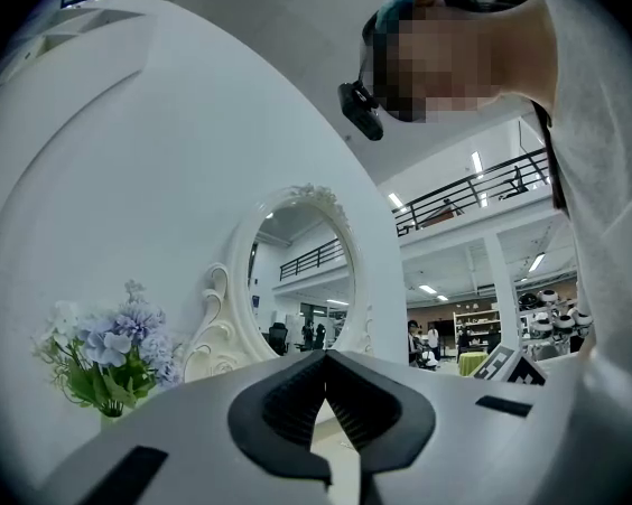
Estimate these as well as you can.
Let me know whether point (x=453, y=132) is farther from the camera than 150 centimetres. (yes/no) -> yes
Point (x=355, y=328) or point (x=437, y=146): which one is nearer the camera? -> point (x=355, y=328)
Which one is more distant from the lens: point (x=317, y=216) or point (x=289, y=233)? -> point (x=317, y=216)
Figure out whether point (x=265, y=162) or point (x=443, y=149) is nearer the camera. -> point (x=265, y=162)
